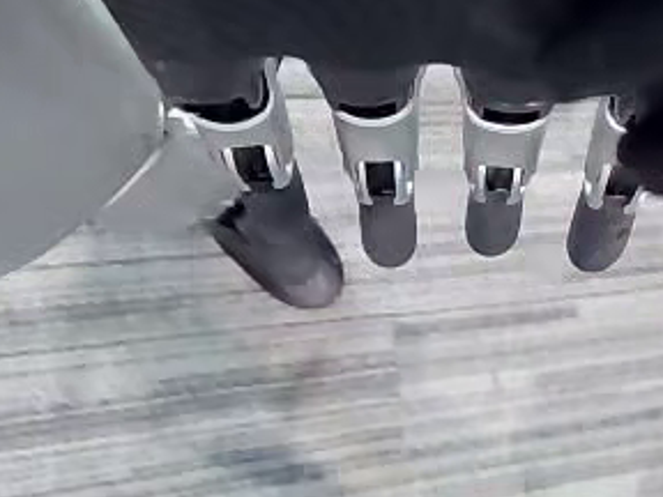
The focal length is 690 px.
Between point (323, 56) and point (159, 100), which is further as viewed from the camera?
point (159, 100)

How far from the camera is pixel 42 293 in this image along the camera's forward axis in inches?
21.11

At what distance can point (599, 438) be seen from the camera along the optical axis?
596 mm

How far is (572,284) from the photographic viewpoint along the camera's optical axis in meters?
0.582

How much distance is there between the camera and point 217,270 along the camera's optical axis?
0.548 metres

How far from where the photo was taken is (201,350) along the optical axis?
1.806 ft

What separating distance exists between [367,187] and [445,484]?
18.69 inches

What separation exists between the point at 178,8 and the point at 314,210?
0.471 meters

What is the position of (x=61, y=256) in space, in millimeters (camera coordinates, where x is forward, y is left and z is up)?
(537, 178, -8)

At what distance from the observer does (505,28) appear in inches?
2.74

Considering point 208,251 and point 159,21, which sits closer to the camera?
point 159,21

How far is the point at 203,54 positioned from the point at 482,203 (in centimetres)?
9.2

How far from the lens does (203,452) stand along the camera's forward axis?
1.822 feet

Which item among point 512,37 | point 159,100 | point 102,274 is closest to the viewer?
point 512,37

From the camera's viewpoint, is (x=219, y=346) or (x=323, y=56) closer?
(x=323, y=56)

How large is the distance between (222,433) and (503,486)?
0.793 ft

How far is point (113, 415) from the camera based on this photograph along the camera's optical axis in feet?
1.793

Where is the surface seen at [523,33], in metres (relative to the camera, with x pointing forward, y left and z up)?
(0.069, -0.019, 0.022)

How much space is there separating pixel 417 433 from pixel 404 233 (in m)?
0.420

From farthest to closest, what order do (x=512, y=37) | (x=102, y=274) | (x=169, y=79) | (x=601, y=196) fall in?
(x=102, y=274) > (x=601, y=196) > (x=169, y=79) > (x=512, y=37)

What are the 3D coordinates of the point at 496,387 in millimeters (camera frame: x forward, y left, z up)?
(580, -139, -121)

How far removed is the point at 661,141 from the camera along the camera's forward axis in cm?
6.5

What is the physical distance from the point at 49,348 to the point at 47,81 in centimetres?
44.4
